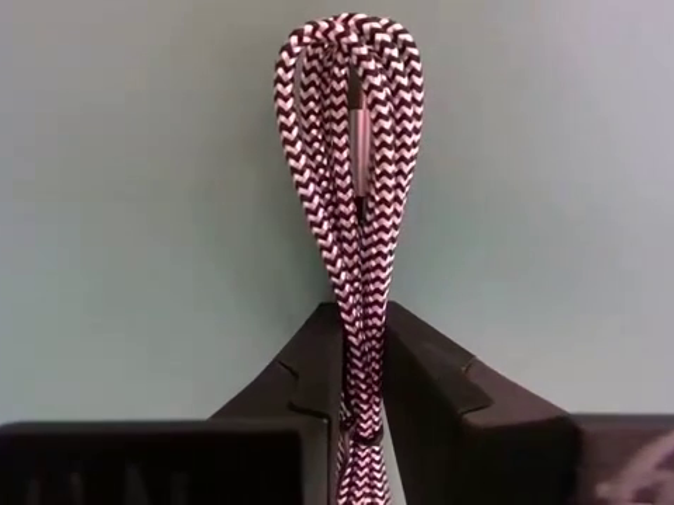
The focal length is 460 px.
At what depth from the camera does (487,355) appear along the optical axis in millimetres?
122

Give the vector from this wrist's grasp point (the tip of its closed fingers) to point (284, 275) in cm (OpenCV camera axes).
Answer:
(-2.1, -1.2, 0.6)

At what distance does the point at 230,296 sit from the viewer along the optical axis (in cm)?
11.7

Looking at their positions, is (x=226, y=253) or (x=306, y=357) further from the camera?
(x=226, y=253)

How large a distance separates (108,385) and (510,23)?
0.137 m

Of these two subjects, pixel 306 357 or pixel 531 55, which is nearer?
pixel 306 357

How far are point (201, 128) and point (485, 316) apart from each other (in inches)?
3.37

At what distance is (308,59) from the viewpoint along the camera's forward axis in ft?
0.284

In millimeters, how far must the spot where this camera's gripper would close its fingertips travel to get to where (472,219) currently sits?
37

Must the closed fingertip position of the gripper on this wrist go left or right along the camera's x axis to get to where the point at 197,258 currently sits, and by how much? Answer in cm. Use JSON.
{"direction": "left", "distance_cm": 4.4}

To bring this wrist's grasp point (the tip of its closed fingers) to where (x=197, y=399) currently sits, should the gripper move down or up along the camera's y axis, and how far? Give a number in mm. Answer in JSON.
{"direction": "down", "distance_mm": 23}

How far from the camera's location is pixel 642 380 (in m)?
0.123

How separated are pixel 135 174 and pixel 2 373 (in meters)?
0.070

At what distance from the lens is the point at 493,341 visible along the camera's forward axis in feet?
0.395

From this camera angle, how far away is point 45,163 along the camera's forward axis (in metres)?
0.111

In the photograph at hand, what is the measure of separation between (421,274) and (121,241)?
0.077 metres

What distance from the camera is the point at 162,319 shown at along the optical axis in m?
0.119

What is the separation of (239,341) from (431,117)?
7.5 cm

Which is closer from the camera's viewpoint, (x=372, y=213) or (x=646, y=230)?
(x=372, y=213)

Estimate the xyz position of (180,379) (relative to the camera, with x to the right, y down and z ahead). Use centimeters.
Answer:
(-4.3, 3.5, 12.3)

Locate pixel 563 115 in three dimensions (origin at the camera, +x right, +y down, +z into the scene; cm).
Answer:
(5.3, -3.2, 10.8)

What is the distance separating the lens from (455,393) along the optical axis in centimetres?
6.4

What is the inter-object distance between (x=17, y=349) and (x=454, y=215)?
0.123 m

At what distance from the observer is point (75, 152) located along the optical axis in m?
0.110

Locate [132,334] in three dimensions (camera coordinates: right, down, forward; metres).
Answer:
(-0.055, 0.022, 0.121)
